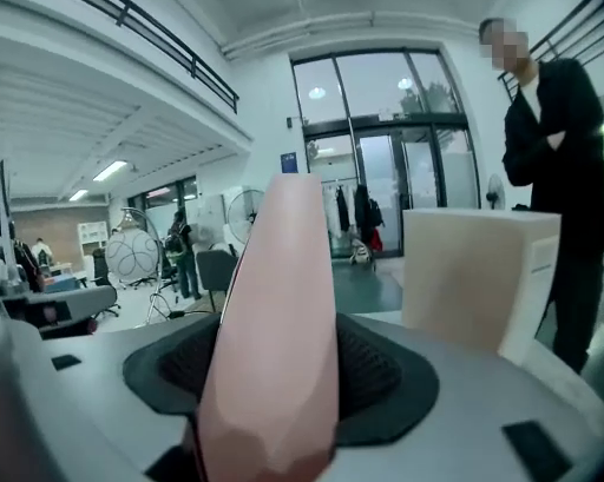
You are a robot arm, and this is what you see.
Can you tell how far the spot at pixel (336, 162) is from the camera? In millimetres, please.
About 3161 millimetres
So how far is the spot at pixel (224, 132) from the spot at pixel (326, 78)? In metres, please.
About 2.486 metres
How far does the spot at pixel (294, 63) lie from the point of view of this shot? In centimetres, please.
About 282.5 centimetres
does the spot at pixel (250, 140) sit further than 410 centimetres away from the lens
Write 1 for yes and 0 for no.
0
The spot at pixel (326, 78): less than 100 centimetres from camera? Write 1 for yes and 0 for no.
0
